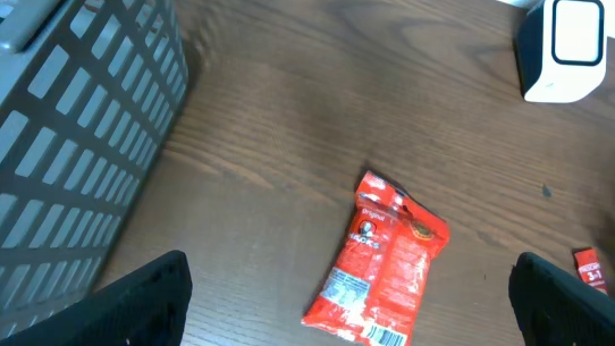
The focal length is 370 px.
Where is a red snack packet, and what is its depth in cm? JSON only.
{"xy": [586, 256], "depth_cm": 44.3}
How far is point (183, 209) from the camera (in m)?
0.391
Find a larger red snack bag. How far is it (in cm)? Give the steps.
Pixel: (363, 310)
Endpoints: (341, 250), (425, 285)
Size in pixels = √((425 - 341)² + (285 - 250)²) = 91 px
Real size ≈ 9.3 cm
Depth = focal length × real size / size in pixels = 370 × 9.3 / 91 = 37.8 cm
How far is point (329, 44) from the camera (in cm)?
47.8
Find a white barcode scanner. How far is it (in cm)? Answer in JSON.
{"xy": [561, 40], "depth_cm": 44.5}
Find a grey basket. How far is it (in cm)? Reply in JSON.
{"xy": [86, 73], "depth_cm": 20.1}
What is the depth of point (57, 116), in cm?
18.8
